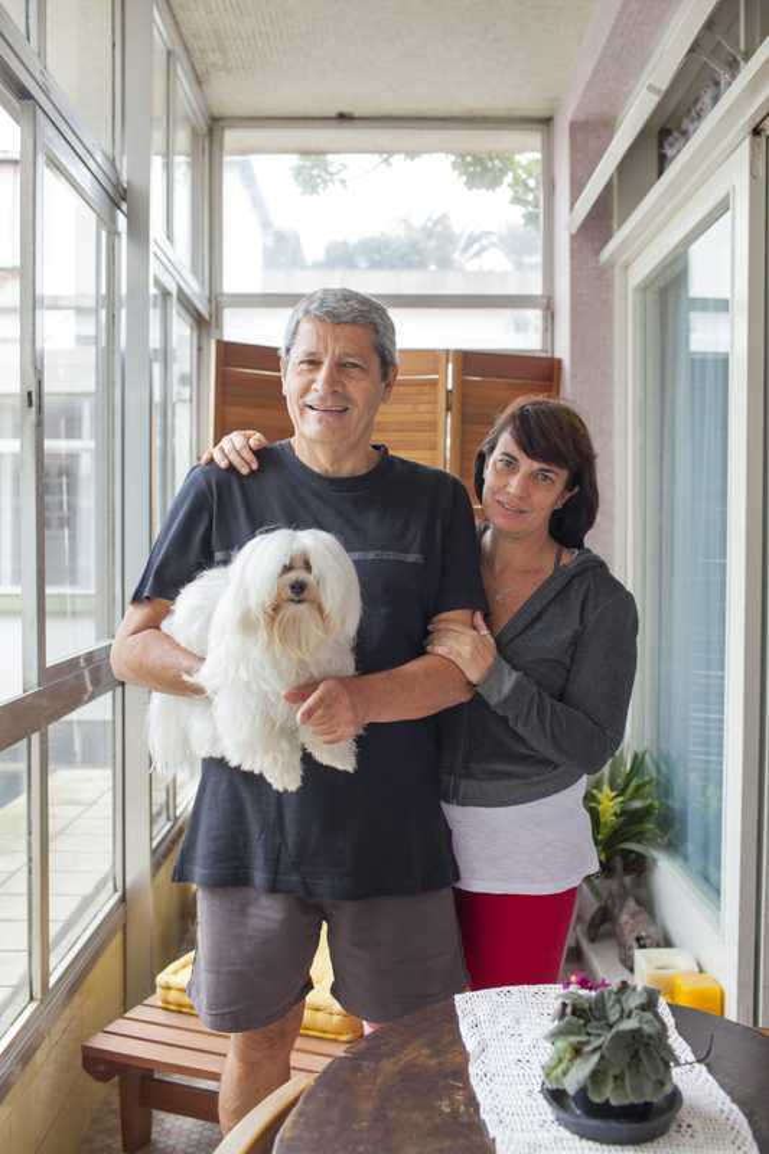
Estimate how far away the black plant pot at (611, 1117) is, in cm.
108.2
